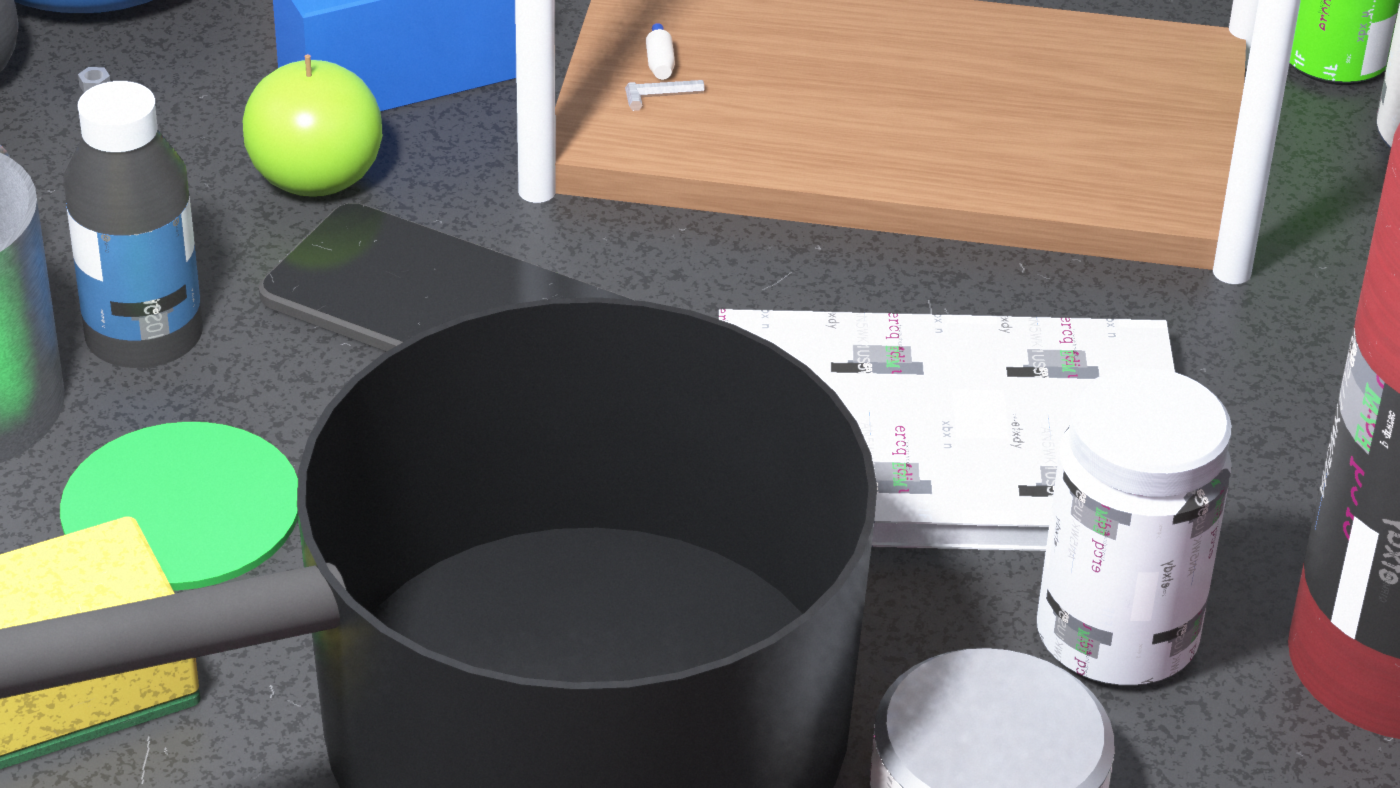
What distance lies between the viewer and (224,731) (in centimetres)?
112.7

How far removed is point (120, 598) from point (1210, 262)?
0.506 m

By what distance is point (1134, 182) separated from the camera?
136.8 cm

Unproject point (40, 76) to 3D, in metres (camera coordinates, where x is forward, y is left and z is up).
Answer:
(1.438, 0.307, 0.148)

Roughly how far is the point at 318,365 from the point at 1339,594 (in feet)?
1.421

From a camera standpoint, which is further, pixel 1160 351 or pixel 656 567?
pixel 1160 351

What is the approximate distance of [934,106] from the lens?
140.9 centimetres

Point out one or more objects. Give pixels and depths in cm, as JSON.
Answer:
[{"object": "hex key", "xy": [660, 90], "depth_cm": 140.6}, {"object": "jar", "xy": [1134, 526], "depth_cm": 109.7}]

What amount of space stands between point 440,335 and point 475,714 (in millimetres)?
174

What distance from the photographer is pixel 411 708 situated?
1022 mm

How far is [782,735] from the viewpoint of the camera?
41.16 inches

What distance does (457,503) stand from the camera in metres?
1.180

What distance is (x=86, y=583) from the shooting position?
1.127m

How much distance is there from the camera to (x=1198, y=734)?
44.81 inches

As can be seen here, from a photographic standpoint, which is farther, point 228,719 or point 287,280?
point 287,280

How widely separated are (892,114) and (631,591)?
1.052ft

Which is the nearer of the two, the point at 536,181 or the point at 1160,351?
the point at 1160,351

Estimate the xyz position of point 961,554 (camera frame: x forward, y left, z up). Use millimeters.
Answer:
(1208, -102, -63)
